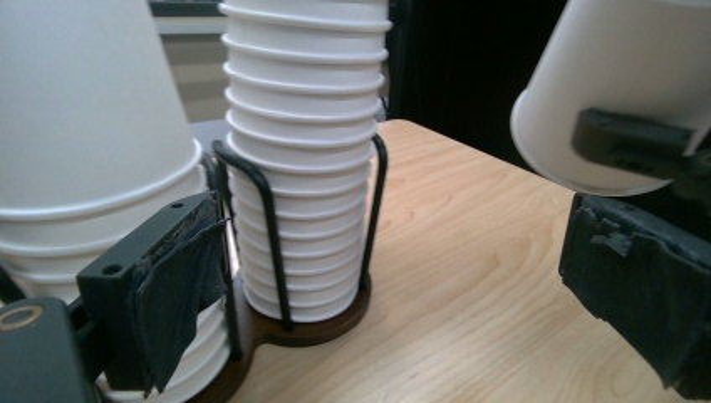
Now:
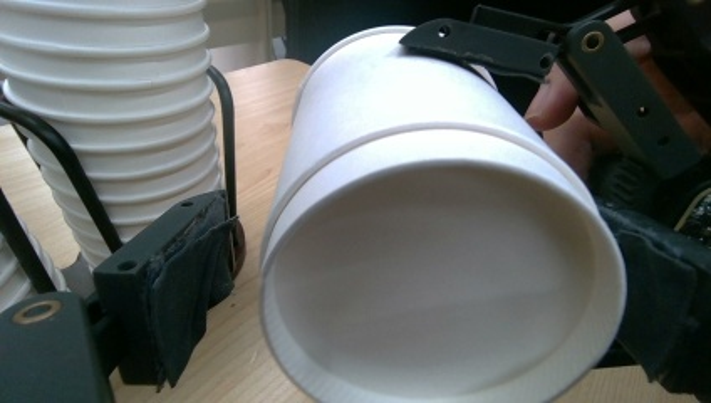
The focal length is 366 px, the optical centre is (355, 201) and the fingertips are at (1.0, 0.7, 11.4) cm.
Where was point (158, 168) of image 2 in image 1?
[327, 212]
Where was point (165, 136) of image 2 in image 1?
[338, 187]
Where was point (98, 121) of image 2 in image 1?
[295, 171]
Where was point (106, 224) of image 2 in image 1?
[278, 256]
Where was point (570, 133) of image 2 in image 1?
out of view
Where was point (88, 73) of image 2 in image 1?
[297, 134]
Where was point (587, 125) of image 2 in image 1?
out of view
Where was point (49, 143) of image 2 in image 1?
[259, 185]
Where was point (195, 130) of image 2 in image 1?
[359, 183]
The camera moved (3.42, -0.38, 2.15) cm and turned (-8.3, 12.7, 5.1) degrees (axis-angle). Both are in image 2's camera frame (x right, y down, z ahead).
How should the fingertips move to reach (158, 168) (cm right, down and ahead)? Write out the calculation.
Same point in image 1: (327, 212)
Lens distortion: small
Without the rotation = (327, 212) rotated by (8.3, -12.7, -5.1) degrees = (241, 164)
Disparity in x = 241 - 158 = 83 px
Pixels from centre = 241 - 355 = -114 px
Depth = (focal length * move right - pixels from centre * move ahead) / disparity = (366 * 3.42 - (-114) * 2.15) / 83 = (1251.72 - (-245.1)) / 83 = 1496.82 / 83 = 18.0 cm
Right of the camera = (x - centre x) * depth / focal length = (158 - 355) * 18.0 / 366 = -9.7 cm
Down from the camera = (y - centre y) * depth / focal length = (168 - 201) * 18.0 / 366 = -1.6 cm
Offset = (right, down, depth) - fingertips = (-9.7, -1.6, 18.0) - (1.0, 0.7, 11.4) = (-10.7, -2.3, 6.6) cm
Would the fingertips close on that exact spot? no
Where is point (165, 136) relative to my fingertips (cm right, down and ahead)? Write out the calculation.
Same point in image 1: (338, 187)
Lens distortion: small
Without the rotation = (338, 187) rotated by (8.3, -12.7, -5.1) degrees = (250, 137)
Disparity in x = 250 - 165 = 85 px
Pixels from centre = 250 - 355 = -105 px
Depth = (focal length * move right - pixels from centre * move ahead) / disparity = (366 * 3.42 - (-105) * 2.15) / 85 = (1251.72 - (-225.75)) / 85 = 1477.47 / 85 = 17.4 cm
Right of the camera = (x - centre x) * depth / focal length = (165 - 355) * 17.4 / 366 = -9.0 cm
Down from the camera = (y - centre y) * depth / focal length = (136 - 201) * 17.4 / 366 = -3.1 cm
Offset = (right, down, depth) - fingertips = (-9.0, -3.1, 17.4) - (1.0, 0.7, 11.4) = (-10.0, -3.8, 6.0) cm
Would the fingertips close on that exact spot? no
